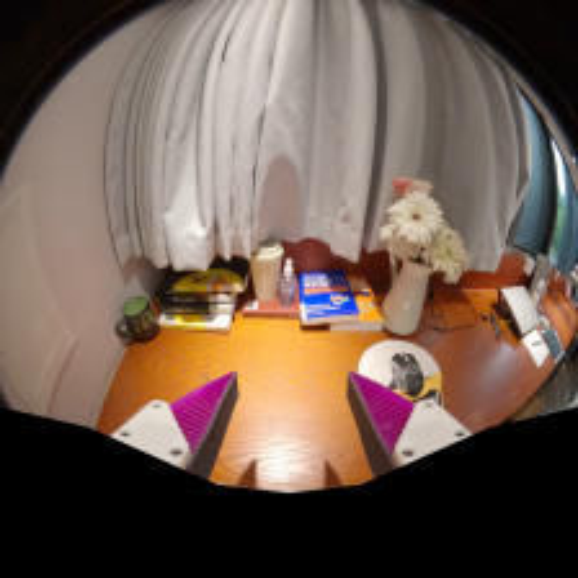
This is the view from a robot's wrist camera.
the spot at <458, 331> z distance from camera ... 56.3cm
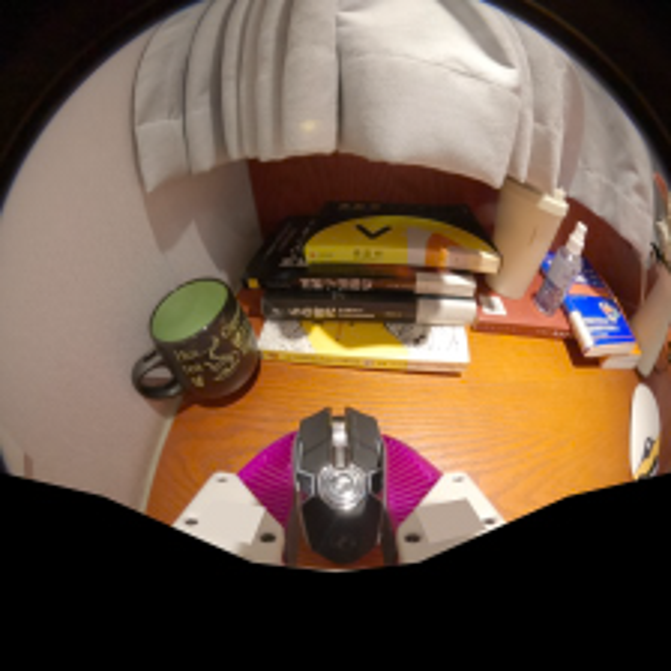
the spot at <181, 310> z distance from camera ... 19.4cm
